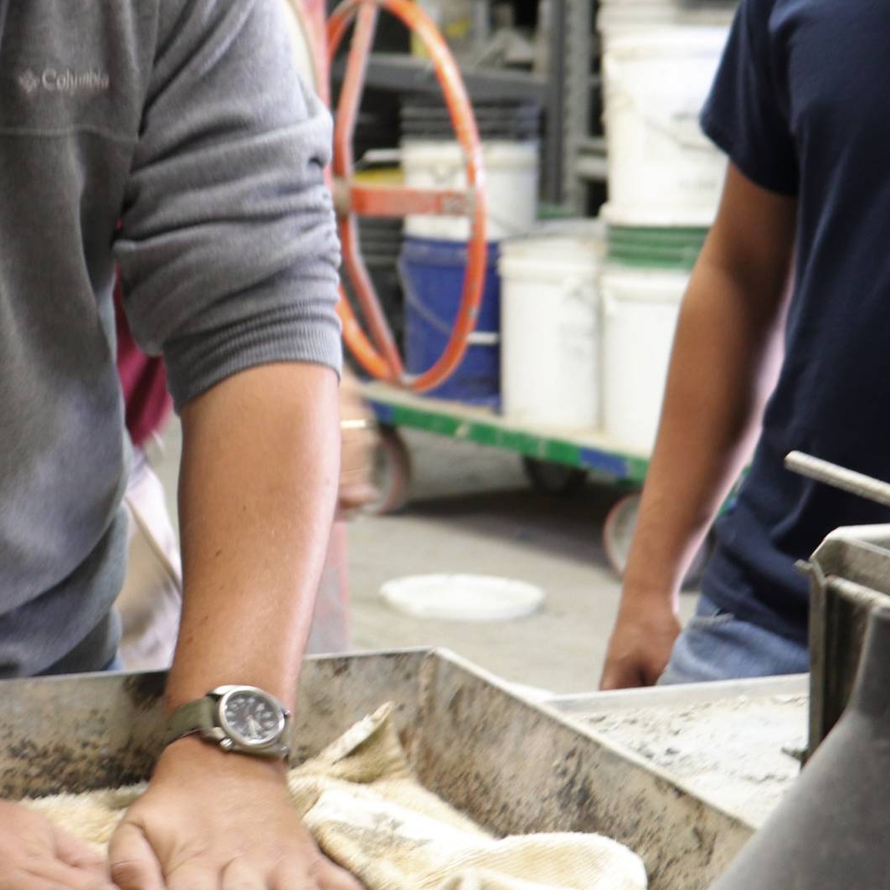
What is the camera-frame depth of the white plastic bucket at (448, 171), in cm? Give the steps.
Opposite edges: (403, 181), (539, 181)
Actual size across the line of sight ≈ 32.1 cm
Size in the image = 539 - 403 = 136 px
Focal length ≈ 2480 px
Distance from the camera = focal length × actual size / size in the image = 2480 × 32.1 / 136 = 585.4 cm
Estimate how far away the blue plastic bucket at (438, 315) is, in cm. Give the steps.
Opposite edges: (452, 239), (452, 400)
Actual size across the line of sight ≈ 36.9 cm
Size in the image = 400 - 239 = 161 px
Distance from the camera = focal length × actual size / size in the image = 2480 × 36.9 / 161 = 568.4 cm
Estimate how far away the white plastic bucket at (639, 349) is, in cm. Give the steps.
Opposite edges: (649, 267), (612, 442)
Actual size across the line of sight ≈ 37.1 cm
Size in the image = √((649 - 612)² + (442 - 267)²) = 179 px
Distance from the camera = focal length × actual size / size in the image = 2480 × 37.1 / 179 = 514.0 cm
